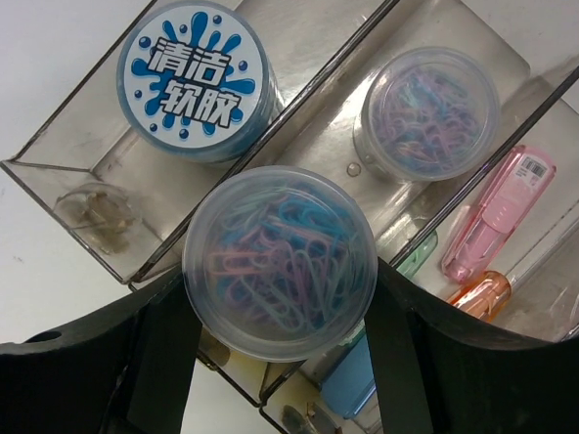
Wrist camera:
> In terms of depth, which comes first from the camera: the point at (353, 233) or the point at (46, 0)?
The point at (353, 233)
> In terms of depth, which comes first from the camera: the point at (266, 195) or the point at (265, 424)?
The point at (266, 195)
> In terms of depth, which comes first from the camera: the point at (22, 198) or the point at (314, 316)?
The point at (314, 316)
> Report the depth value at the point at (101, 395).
Approximately 2.8 in
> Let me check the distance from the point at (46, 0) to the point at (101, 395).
Approximately 9.9 in
